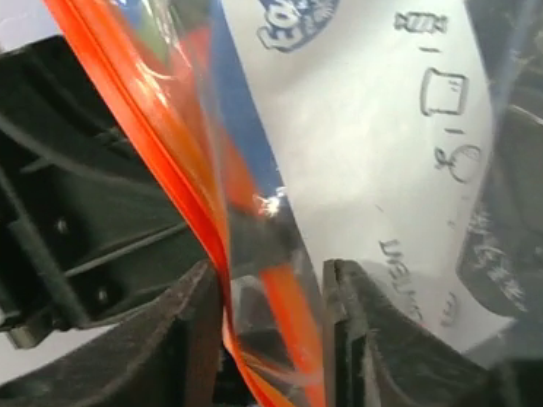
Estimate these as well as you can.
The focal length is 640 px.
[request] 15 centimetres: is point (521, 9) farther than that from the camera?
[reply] yes
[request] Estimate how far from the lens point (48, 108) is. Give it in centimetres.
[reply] roughly 22.1 centimetres
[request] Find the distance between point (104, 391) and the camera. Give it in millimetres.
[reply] roughly 75 millimetres
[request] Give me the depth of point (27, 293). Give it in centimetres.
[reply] roughly 23.1 centimetres
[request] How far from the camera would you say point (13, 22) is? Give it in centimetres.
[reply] roughly 65.4 centimetres
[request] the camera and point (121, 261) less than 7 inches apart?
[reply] no
